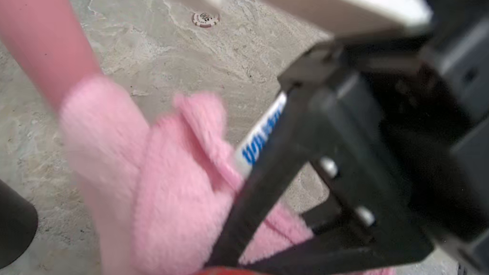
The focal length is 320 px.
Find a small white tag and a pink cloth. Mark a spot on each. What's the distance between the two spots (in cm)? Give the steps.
Small white tag: pixel (247, 153), depth ≈ 11.8 cm
Pink cloth: pixel (158, 177), depth ≈ 11.7 cm
Offset in the image plane ≈ 3.4 cm
Depth offset = 11.8 − 11.7 = 0.1 cm
Distance = √(offset in the image plane² + depth offset²) = √(3.4² + 0.1²) = 3.4 cm
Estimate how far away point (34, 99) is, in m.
0.383
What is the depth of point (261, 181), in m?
0.105
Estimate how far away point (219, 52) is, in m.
0.421
